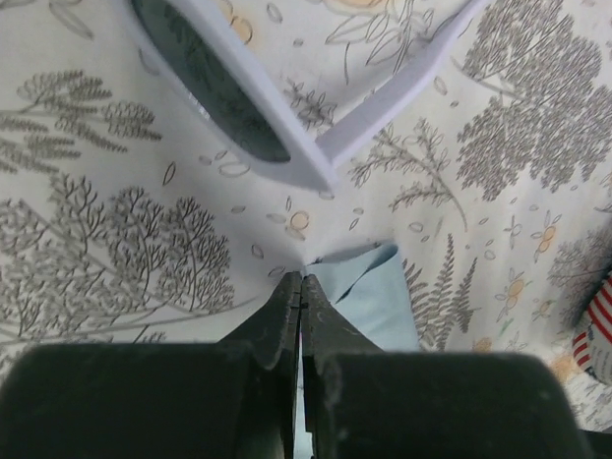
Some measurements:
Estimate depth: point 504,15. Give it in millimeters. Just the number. 152
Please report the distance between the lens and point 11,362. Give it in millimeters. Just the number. 116
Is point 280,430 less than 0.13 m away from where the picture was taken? yes
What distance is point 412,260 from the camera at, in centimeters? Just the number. 17.8
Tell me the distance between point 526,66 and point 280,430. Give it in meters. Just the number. 0.179
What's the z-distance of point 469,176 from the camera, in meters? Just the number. 0.175
